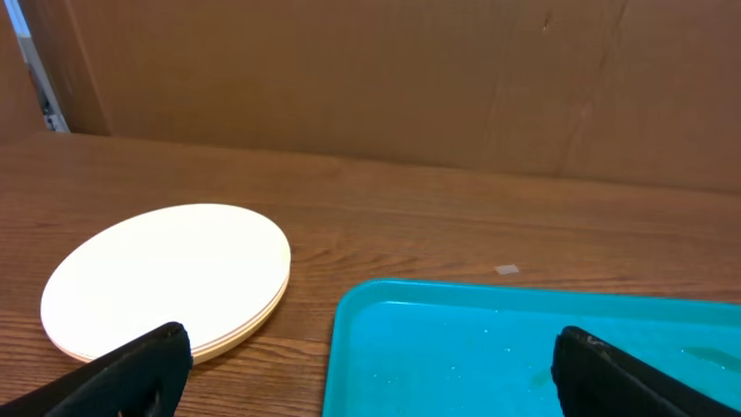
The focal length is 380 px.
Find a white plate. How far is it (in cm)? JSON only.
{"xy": [186, 265], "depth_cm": 35.2}
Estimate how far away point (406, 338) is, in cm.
30.5
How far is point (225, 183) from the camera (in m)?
0.506
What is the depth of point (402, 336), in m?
0.307
